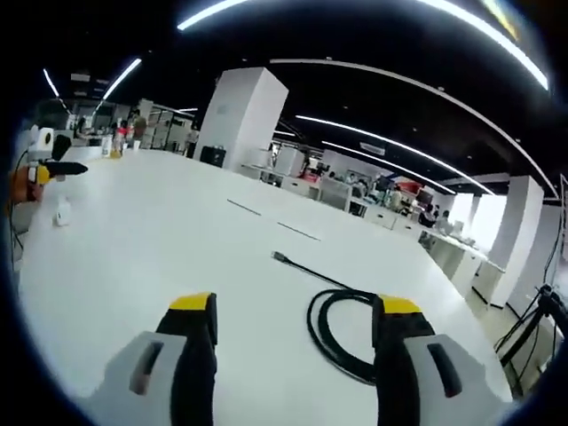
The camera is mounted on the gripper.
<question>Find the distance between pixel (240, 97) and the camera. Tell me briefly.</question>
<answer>I'd say 8.8 feet.</answer>
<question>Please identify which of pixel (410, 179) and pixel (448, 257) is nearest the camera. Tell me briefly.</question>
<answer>That would be pixel (448, 257).</answer>
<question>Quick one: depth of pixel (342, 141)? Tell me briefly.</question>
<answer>About 16.2 feet.</answer>
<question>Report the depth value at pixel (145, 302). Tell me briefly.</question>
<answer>That's 0.4 feet.</answer>
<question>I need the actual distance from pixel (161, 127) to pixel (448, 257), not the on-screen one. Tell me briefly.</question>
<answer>I get 29.3 feet.</answer>
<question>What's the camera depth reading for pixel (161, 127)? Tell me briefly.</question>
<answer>The depth is 16.9 feet.</answer>
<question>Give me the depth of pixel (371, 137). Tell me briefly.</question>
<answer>About 14.8 feet from the camera.</answer>
